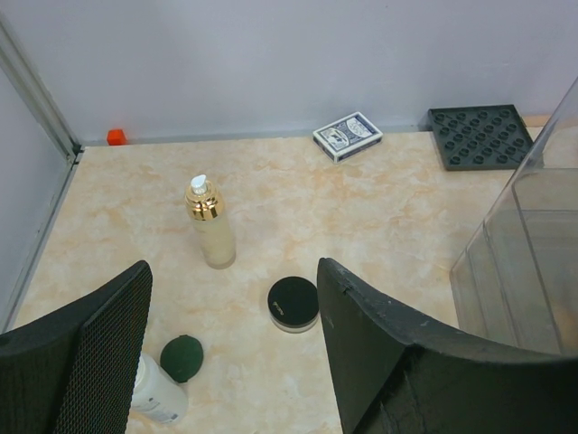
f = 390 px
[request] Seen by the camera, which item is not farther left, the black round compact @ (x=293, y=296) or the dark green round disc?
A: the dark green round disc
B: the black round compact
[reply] B: the black round compact
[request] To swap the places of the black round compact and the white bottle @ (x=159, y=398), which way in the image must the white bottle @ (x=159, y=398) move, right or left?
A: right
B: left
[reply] A: right
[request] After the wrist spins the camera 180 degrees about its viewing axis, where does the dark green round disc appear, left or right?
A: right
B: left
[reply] A: right
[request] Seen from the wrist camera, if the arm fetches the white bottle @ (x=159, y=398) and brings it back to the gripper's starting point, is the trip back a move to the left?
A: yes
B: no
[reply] B: no
